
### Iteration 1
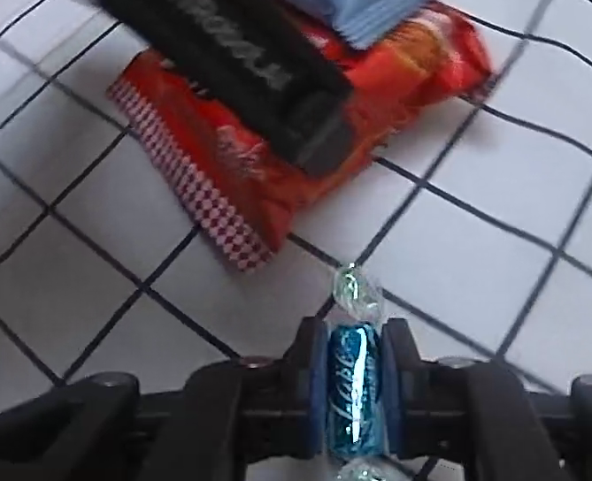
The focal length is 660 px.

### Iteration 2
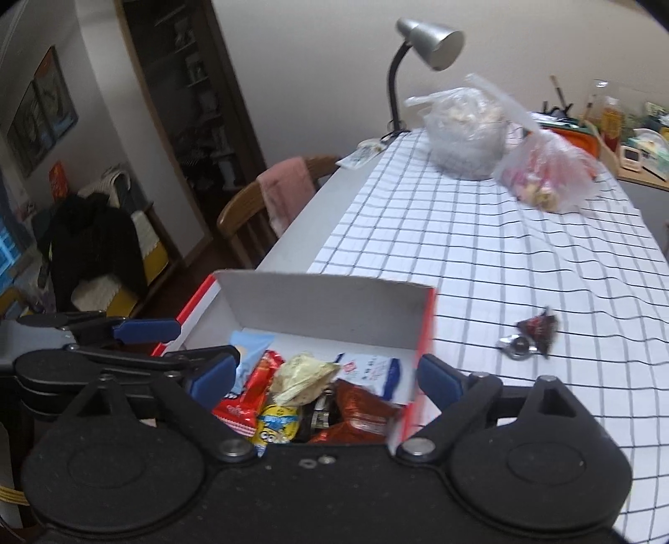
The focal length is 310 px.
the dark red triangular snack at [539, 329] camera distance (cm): 30
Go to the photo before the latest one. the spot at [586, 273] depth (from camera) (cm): 18
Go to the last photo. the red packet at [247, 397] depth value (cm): 30
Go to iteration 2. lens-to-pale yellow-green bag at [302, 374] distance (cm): 29
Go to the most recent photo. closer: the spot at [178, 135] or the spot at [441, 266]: spot at [441, 266]
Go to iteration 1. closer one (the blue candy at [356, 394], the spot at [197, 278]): blue candy at [356, 394]
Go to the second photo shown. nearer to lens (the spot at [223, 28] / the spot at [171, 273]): spot at [223, 28]
